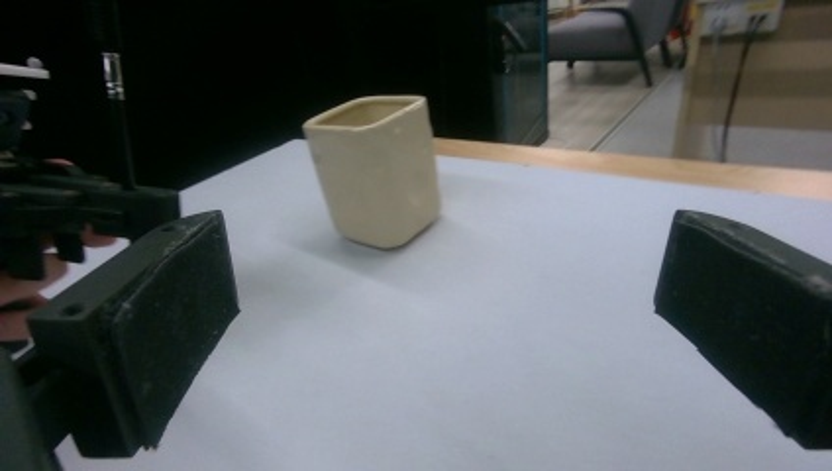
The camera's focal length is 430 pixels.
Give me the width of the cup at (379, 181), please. ~0.095 m.
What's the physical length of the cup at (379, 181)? ~0.135 m.
